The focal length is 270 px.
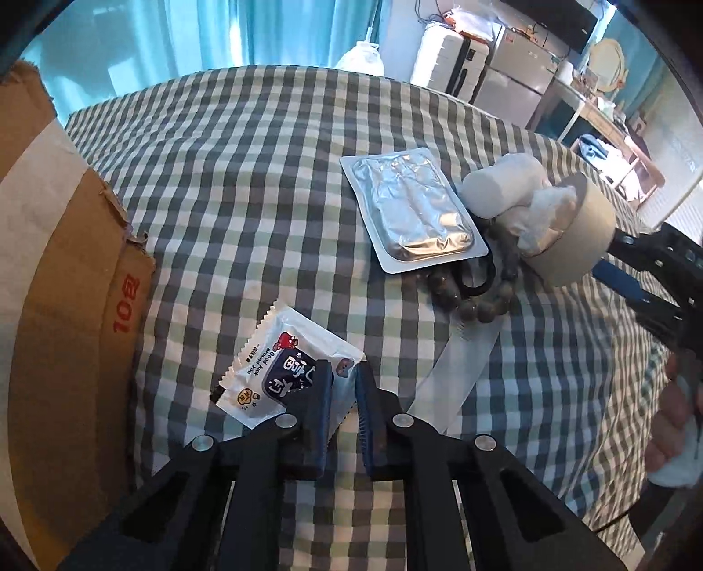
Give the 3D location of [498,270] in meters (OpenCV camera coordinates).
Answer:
(0.098, -0.018, 0.147)

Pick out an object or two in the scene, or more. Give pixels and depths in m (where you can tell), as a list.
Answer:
- tape roll (576, 237)
- cardboard box (66, 281)
- white snack packet (281, 374): 0.115 m
- foil pack (413, 211): 0.145 m

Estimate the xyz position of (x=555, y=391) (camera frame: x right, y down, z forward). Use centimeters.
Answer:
(13.5, 5.7, 12.3)

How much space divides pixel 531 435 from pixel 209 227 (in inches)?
8.91

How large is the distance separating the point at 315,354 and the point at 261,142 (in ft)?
0.49

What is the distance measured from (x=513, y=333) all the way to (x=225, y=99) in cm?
29.1

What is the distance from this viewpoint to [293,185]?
157mm

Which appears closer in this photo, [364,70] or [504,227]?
[504,227]

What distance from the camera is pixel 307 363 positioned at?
0.12 metres

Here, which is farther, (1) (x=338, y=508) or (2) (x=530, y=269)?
(2) (x=530, y=269)

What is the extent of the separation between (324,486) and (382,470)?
0.06m

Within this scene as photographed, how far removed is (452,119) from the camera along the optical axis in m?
0.20

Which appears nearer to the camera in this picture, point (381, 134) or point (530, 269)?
point (530, 269)

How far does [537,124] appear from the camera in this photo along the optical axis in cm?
125.0

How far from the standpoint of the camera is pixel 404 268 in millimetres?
139

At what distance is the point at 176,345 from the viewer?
11.4 cm

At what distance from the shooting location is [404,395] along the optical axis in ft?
0.40

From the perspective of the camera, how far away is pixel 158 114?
0.553 feet
